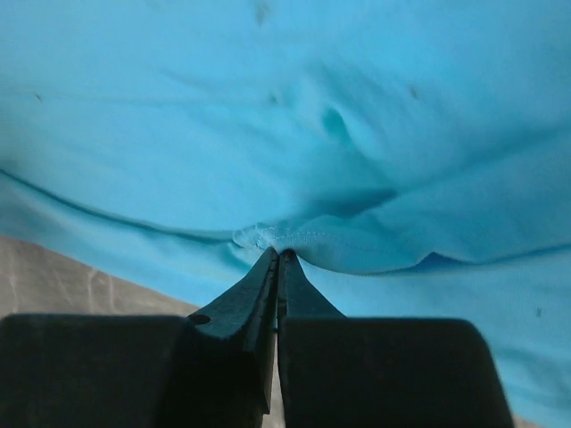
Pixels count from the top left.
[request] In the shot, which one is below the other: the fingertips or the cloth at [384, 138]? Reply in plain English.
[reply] In the shot, the fingertips are below the cloth at [384, 138].
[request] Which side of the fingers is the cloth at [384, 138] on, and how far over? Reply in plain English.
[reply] 4.9 cm to the right.
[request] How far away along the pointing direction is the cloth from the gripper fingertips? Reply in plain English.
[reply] Around 5.5 cm forward.
